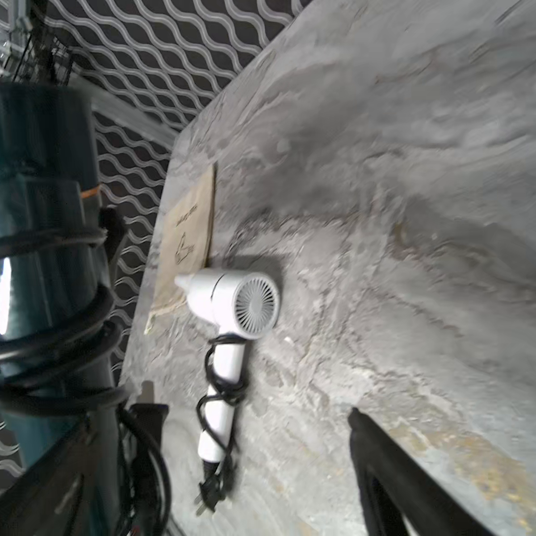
- lateral move to align with the white hair dryer seen at 243,302 (centimeters; positive means right): +1.5
